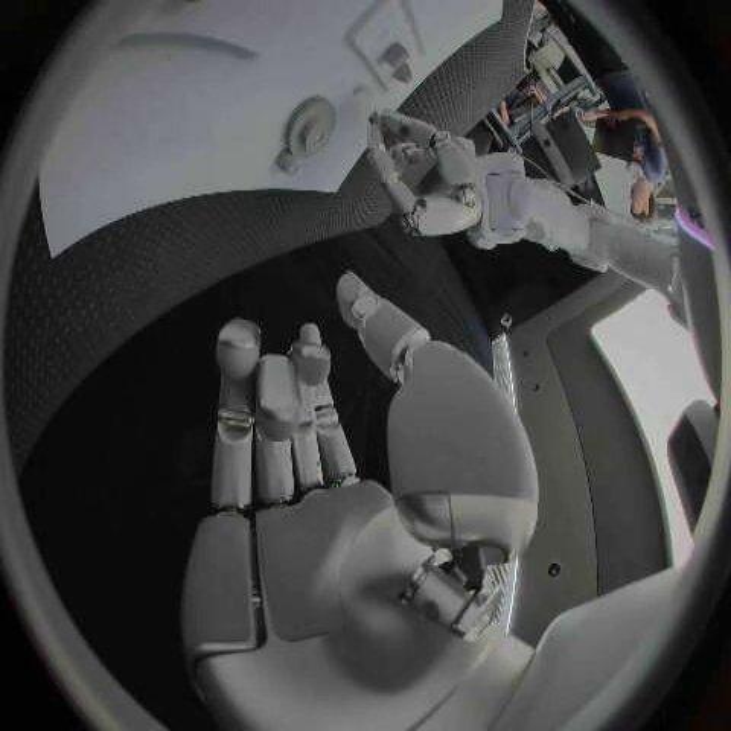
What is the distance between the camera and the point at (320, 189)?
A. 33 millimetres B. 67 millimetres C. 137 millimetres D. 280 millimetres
D

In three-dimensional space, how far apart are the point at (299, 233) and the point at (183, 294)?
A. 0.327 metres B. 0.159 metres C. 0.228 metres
C

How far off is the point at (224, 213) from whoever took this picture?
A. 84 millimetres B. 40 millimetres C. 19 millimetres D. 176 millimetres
D

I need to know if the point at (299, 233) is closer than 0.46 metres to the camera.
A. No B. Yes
B

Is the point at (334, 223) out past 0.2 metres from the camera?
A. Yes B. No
A

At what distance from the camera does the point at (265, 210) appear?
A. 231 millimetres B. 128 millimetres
A

